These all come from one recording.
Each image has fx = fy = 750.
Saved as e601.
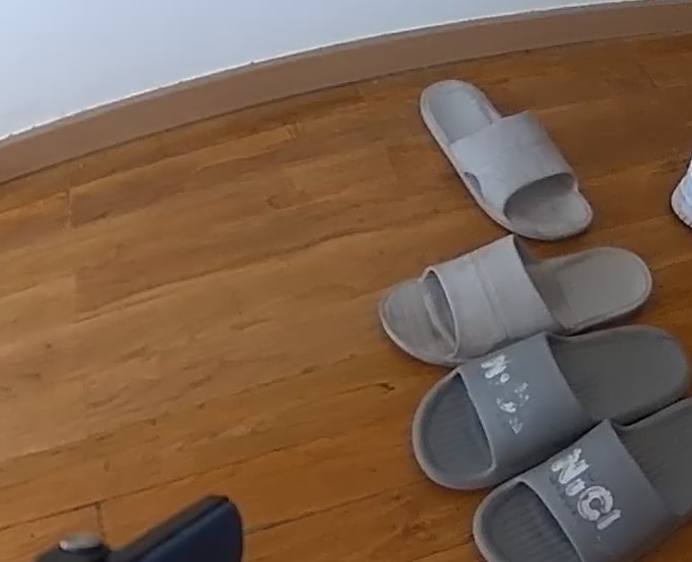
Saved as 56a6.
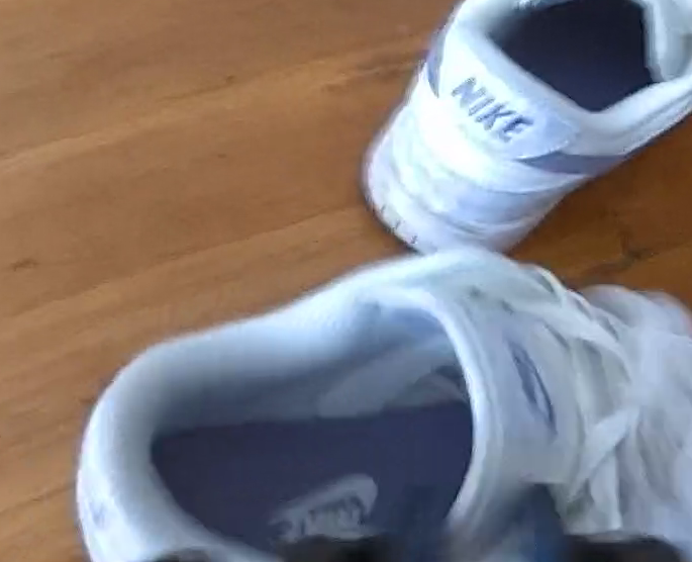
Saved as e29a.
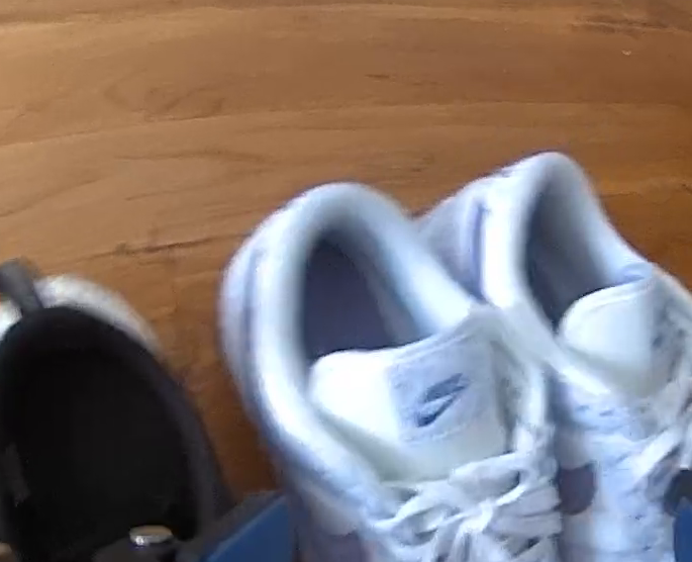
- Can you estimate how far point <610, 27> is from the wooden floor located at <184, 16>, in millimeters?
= 278
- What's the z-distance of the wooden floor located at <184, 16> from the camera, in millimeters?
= 391
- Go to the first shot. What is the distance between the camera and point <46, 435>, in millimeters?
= 633
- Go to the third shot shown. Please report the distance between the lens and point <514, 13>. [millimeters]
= 444
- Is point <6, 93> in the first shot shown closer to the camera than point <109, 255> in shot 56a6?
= no
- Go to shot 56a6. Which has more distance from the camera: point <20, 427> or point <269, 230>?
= point <269, 230>
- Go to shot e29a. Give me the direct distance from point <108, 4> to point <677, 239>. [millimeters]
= 361
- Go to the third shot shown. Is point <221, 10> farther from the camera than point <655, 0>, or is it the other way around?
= point <655, 0>
